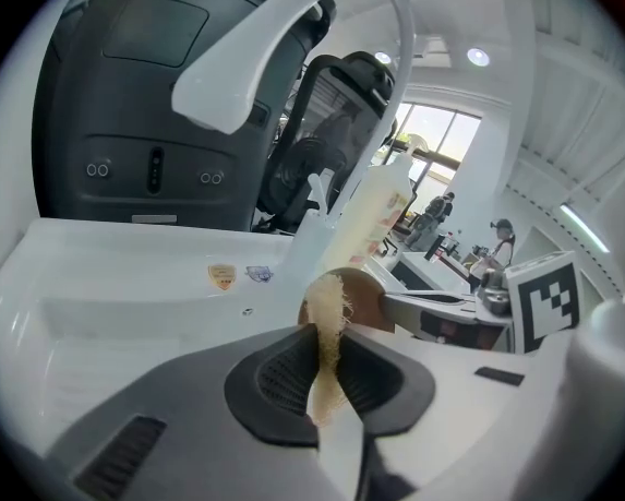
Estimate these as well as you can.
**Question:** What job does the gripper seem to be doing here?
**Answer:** cleaning with a scrubber

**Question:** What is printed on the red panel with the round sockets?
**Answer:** The panel with the round sockets is black or dark grey, not red.

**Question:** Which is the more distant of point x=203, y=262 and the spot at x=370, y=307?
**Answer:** point x=203, y=262

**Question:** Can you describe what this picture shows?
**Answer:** A dark gripper holds a rough, tan, fibrous scrubber over a glossy white surface, with a brown round object, a pale bottle and dark equipment nearby, and people in a bright room behind.

